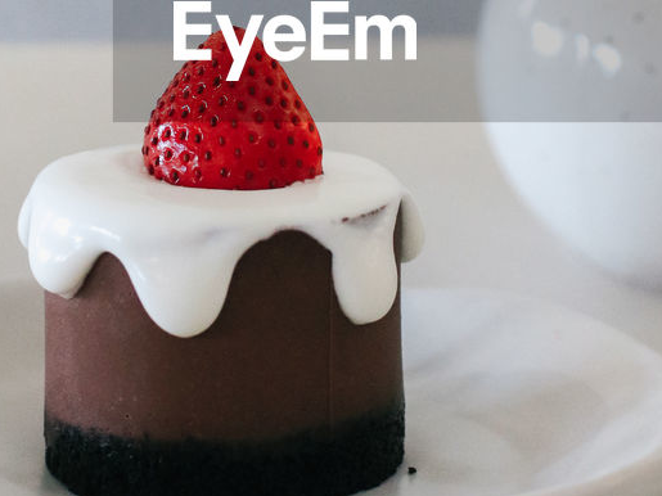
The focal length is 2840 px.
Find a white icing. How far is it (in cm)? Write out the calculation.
Pixel: (210, 231)
Endpoints: (19, 229), (420, 235)
Span in pixels = √((420 - 19)² + (235 - 229)²) = 401 px
True span ≈ 6.8 cm
Distance from the camera = focal length × true span / span in pixels = 2840 × 6.8 / 401 = 48.2 cm
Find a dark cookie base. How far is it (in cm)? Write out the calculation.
Pixel: (226, 467)
Endpoints: (55, 473), (401, 460)
Span in pixels = √((401 - 55)² + (473 - 460)²) = 346 px
True span ≈ 5.8 cm
Distance from the camera = focal length × true span / span in pixels = 2840 × 5.8 / 346 = 47.6 cm
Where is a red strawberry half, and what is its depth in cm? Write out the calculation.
Pixel: (232, 125)
Endpoints: (149, 117), (316, 134)
Span in pixels = √((316 - 149)² + (134 - 117)²) = 168 px
True span ≈ 3.0 cm
Distance from the camera = focal length × true span / span in pixels = 2840 × 3.0 / 168 = 50.7 cm
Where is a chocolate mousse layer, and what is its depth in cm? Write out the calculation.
Pixel: (223, 391)
Endpoints: (45, 401), (401, 384)
Span in pixels = √((401 - 45)² + (401 - 384)²) = 356 px
True span ≈ 6.0 cm
Distance from the camera = focal length × true span / span in pixels = 2840 × 6.0 / 356 = 47.9 cm
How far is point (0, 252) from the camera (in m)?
0.670
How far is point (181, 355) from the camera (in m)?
0.472
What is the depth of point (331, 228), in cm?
47.7
